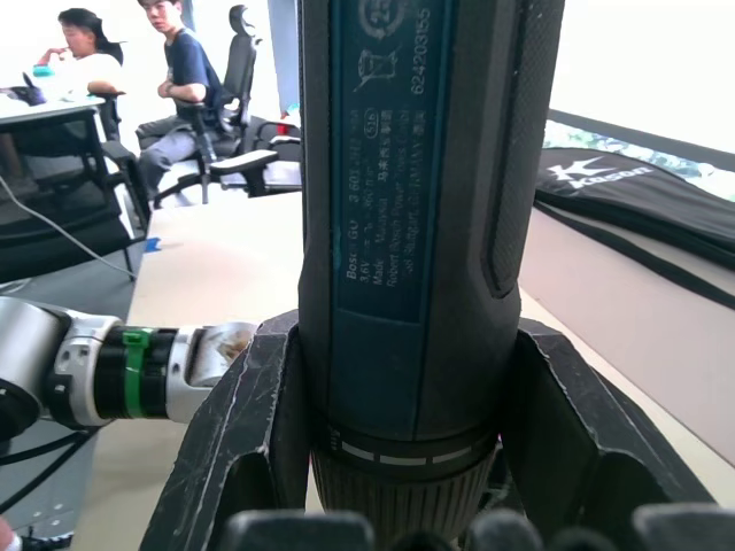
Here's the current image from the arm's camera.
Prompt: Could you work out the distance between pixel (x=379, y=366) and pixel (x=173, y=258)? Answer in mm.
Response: 528

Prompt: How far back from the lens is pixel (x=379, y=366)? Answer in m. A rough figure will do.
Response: 0.07

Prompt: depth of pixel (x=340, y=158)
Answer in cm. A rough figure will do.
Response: 6

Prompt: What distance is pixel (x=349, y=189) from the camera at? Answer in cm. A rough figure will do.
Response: 6

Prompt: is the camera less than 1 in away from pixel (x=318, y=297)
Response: nope

